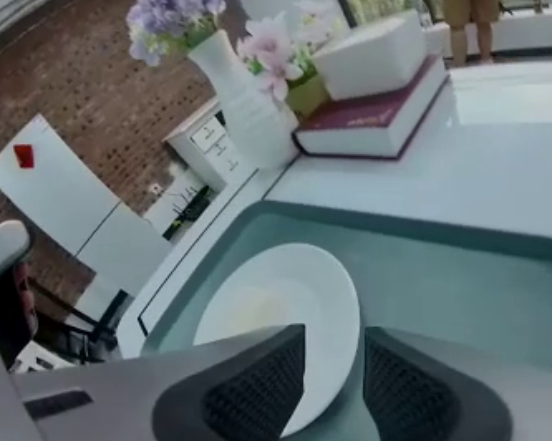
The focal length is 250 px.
Point to the plate. Write N/A for anything that's not in the picture.
=> [284, 300]
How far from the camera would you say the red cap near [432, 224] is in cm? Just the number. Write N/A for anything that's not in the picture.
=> N/A
